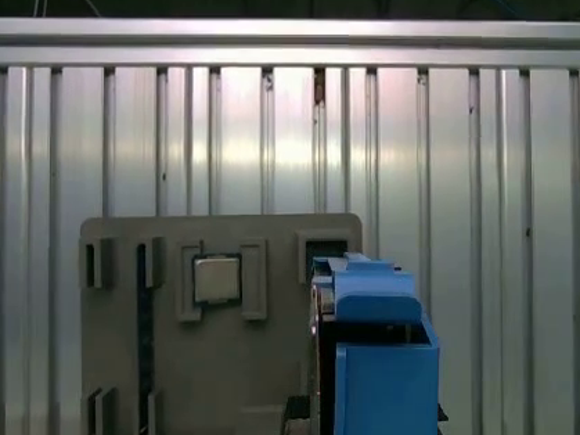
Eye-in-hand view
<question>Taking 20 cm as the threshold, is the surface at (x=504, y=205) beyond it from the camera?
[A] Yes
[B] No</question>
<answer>A</answer>
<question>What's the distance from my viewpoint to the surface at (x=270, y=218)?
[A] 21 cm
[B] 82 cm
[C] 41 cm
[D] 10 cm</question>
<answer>C</answer>
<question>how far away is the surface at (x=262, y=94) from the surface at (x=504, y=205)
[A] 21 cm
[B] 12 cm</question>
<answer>A</answer>
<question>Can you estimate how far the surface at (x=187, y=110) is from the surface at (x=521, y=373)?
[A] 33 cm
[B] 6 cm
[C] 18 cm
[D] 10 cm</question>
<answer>A</answer>
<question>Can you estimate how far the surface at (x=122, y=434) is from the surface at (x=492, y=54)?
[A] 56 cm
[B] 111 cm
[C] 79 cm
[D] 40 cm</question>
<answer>D</answer>
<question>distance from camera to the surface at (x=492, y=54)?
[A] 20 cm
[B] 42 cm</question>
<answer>B</answer>
